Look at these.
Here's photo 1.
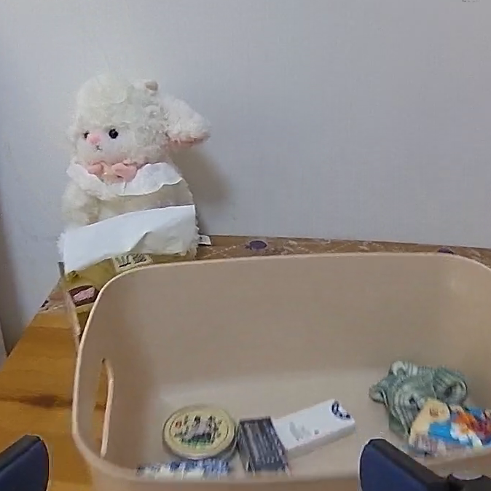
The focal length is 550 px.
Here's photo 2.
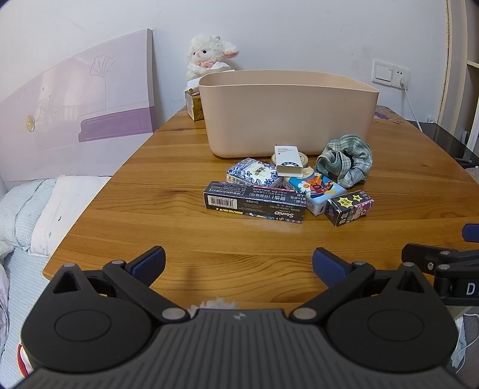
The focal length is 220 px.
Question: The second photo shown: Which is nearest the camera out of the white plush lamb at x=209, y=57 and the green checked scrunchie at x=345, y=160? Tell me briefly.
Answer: It's the green checked scrunchie.

